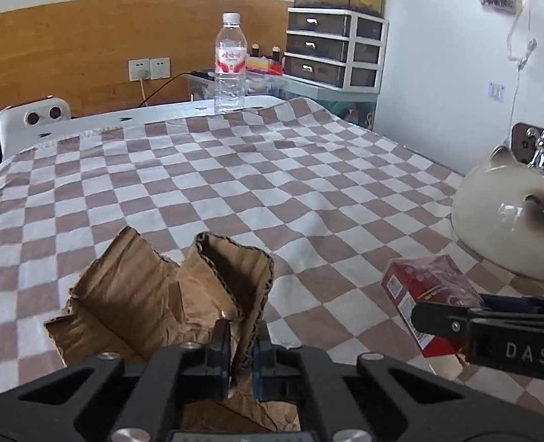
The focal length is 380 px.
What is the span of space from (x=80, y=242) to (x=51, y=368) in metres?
0.16

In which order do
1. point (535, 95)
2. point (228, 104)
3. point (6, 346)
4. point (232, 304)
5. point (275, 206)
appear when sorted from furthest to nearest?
point (535, 95) > point (228, 104) > point (275, 206) > point (6, 346) > point (232, 304)

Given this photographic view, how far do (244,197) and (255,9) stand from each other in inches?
55.39

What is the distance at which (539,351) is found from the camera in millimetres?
116

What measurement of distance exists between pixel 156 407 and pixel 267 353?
0.158ft

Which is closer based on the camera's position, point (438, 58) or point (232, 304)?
point (232, 304)

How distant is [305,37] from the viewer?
127.7 cm

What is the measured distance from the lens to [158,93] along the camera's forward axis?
4.651ft

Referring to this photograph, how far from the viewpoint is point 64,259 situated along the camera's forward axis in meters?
0.30

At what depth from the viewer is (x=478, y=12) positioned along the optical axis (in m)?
0.91

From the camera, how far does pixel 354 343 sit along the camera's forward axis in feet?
0.82

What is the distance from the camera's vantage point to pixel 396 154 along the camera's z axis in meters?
0.63

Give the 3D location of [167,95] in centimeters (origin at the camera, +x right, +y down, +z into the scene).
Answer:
(-42.1, -52.3, 144.2)

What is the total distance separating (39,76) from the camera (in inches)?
43.81

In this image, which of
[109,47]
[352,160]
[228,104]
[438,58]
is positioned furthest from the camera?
[109,47]

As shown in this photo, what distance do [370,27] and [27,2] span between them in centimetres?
123.2

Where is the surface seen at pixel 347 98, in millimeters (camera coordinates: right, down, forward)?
(274, -437, 1270)

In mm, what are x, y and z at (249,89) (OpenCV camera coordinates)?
(-76, -487, 1326)

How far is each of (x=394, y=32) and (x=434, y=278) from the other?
4.204 ft

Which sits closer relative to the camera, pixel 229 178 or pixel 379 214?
pixel 379 214

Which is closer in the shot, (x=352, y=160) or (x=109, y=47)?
(x=352, y=160)

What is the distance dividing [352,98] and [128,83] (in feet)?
2.80

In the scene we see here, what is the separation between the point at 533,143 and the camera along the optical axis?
34.2 centimetres
